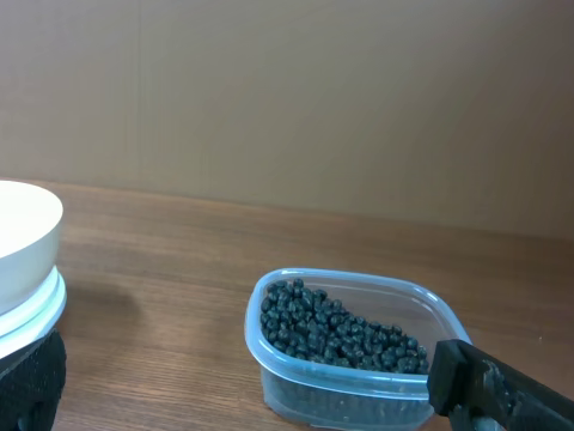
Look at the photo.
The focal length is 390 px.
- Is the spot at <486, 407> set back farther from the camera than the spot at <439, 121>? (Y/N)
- N
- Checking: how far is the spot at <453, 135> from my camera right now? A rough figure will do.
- 60 centimetres
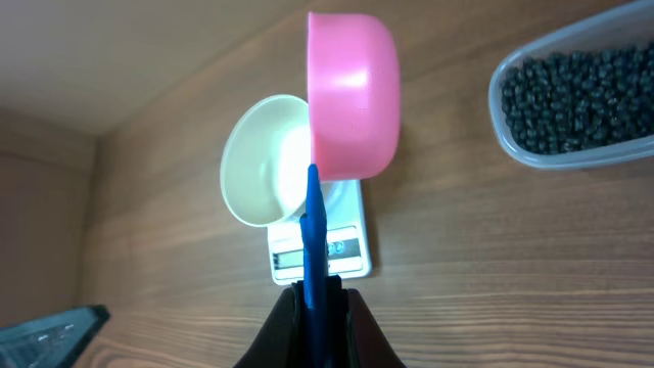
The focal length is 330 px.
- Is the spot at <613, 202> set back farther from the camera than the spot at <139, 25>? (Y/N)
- N
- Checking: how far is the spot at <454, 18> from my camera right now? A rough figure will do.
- 42 centimetres
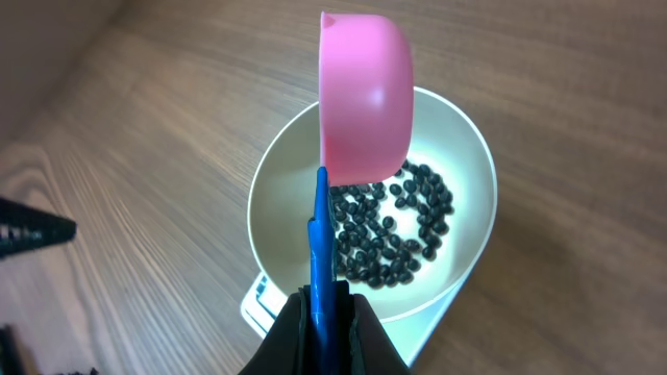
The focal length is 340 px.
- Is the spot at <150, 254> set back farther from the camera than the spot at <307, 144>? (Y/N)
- Y
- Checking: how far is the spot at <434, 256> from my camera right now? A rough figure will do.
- 25 centimetres
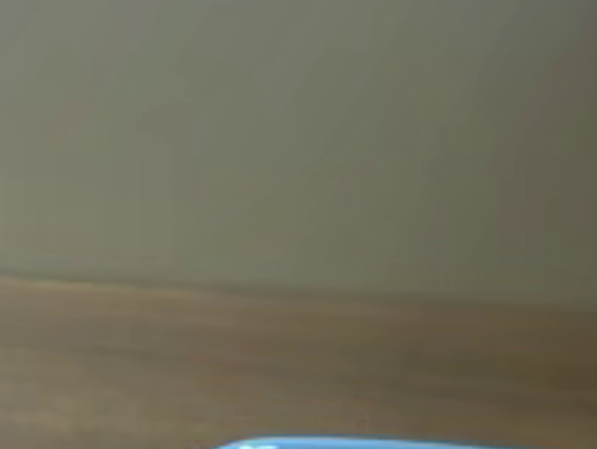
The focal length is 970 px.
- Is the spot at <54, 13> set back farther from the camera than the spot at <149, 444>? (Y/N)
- Y
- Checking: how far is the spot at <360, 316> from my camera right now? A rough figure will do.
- 62 centimetres
